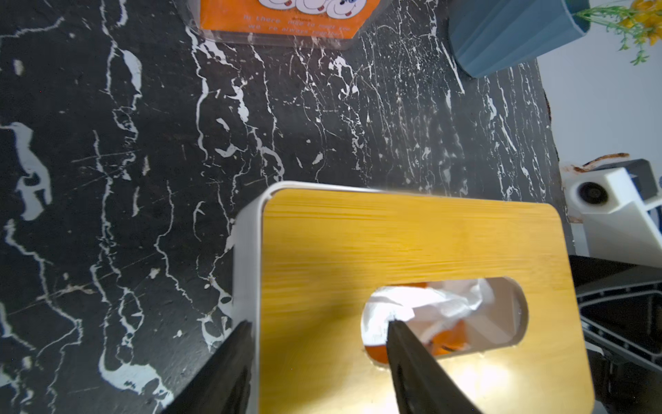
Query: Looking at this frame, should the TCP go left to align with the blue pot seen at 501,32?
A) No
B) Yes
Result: A)
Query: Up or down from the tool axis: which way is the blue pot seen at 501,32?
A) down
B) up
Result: B)
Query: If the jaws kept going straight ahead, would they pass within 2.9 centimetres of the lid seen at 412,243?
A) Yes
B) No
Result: B)
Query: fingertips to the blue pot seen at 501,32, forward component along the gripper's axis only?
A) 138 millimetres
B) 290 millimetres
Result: B)
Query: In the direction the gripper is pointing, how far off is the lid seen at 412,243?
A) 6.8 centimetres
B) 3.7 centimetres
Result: B)
